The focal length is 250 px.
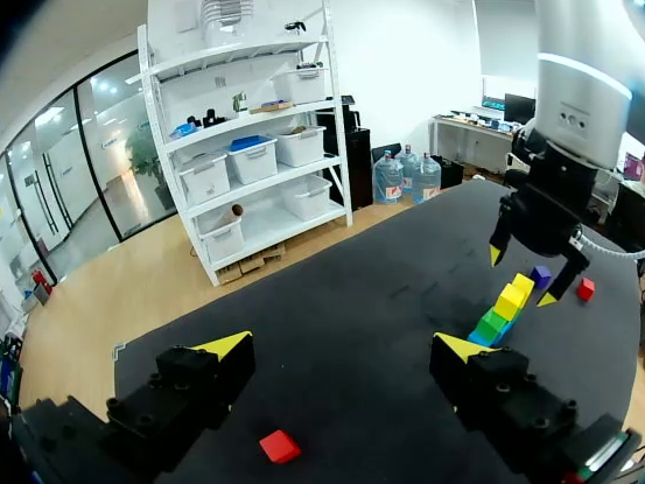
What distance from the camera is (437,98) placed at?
2.340 m

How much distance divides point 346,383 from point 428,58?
10.171 feet

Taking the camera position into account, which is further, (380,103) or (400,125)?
(400,125)

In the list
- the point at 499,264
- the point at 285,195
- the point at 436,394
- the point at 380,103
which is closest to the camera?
the point at 436,394

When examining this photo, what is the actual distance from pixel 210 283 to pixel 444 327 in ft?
5.159

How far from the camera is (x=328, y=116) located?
166.7cm

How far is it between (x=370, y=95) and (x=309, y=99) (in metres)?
1.043

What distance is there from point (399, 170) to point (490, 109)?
77.92 inches

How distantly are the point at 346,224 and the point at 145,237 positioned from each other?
89.81 inches

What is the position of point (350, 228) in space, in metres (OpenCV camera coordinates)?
(0.213, -0.107, 1.867)

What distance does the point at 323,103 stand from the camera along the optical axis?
1.357m

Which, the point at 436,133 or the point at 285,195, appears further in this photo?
the point at 436,133

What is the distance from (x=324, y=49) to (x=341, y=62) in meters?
0.250

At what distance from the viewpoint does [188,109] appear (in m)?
1.335

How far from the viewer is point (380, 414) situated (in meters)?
0.228

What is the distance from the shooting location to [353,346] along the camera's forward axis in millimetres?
315

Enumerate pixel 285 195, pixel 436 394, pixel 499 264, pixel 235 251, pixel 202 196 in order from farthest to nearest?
pixel 285 195
pixel 235 251
pixel 202 196
pixel 499 264
pixel 436 394

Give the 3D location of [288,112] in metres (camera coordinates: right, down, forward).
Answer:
(-0.211, -0.763, 1.301)

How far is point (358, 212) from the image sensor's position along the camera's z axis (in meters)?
2.039

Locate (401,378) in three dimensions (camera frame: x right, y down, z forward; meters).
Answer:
(0.097, 0.172, 0.263)

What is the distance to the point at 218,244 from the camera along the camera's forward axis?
1.446 metres

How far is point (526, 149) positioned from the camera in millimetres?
180

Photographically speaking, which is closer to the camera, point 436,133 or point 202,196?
point 202,196
